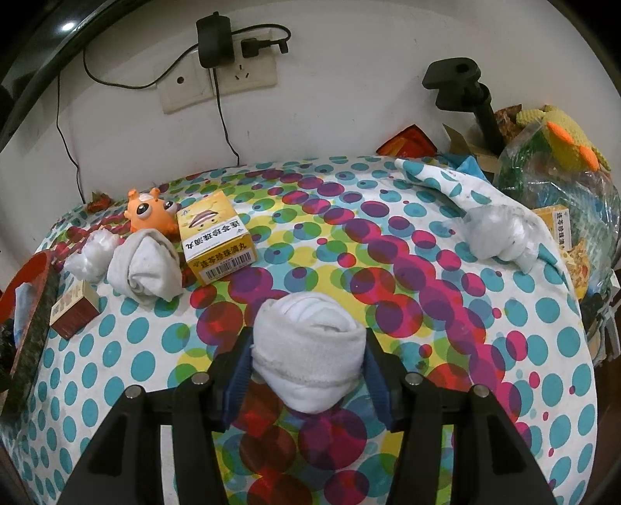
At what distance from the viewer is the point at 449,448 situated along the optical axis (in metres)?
0.081

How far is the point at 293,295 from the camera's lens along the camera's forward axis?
10.8cm

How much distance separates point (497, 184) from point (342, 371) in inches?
12.41

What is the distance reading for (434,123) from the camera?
0.879 ft

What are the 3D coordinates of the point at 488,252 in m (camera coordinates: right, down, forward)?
(0.146, -0.013, 0.151)

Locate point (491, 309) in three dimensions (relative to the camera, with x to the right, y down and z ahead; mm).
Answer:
(133, 29, 132)

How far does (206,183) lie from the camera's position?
0.305 metres

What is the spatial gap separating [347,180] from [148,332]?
256 mm

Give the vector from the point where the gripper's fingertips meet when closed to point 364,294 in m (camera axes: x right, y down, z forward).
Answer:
(0.038, -0.019, 0.027)

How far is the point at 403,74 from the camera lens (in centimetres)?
22.0

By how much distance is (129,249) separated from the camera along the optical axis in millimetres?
147

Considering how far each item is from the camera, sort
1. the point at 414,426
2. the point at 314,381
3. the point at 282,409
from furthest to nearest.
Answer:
the point at 282,409, the point at 314,381, the point at 414,426

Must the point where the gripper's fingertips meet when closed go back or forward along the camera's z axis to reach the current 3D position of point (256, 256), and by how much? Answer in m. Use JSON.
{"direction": "forward", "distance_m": 0.055}

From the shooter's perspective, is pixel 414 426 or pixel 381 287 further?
pixel 381 287

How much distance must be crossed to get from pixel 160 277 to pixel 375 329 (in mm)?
143

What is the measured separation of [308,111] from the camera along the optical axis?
27.1 centimetres

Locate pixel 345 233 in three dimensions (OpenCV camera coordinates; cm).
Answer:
(3.3, -3.0, 20.0)

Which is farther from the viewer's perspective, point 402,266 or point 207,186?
point 207,186

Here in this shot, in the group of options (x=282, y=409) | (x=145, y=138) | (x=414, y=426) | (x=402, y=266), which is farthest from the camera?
(x=145, y=138)

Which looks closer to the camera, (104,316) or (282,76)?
(104,316)

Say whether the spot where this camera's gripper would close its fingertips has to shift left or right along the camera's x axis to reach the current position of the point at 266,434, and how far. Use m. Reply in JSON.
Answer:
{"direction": "left", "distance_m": 0.022}

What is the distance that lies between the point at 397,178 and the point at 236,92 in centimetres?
23.7

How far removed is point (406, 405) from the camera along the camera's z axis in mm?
66

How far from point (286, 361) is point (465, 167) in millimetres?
306

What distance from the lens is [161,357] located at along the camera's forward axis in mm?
135

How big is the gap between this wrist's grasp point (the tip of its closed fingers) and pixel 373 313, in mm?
45
